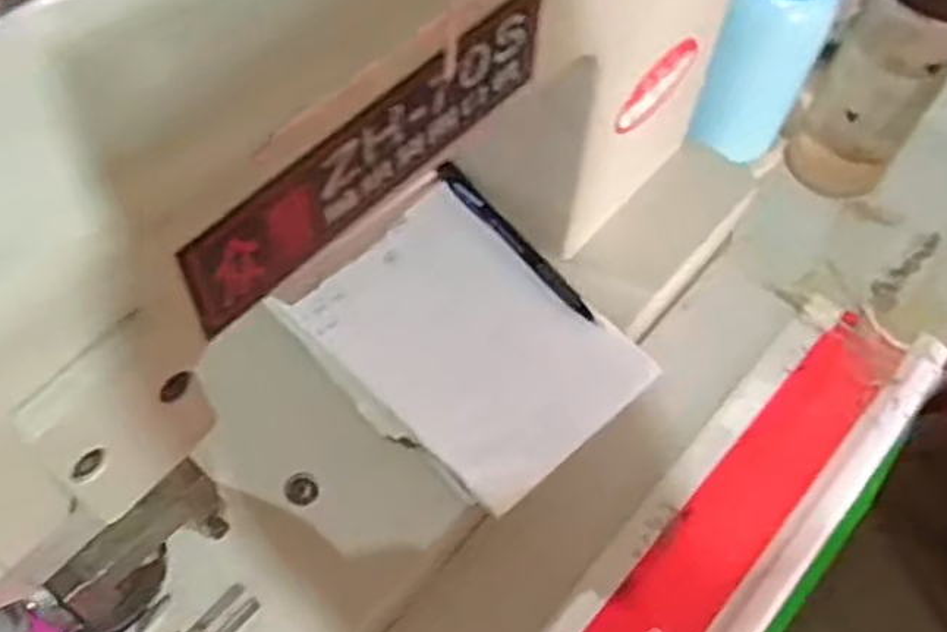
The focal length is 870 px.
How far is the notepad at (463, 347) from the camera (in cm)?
47.5
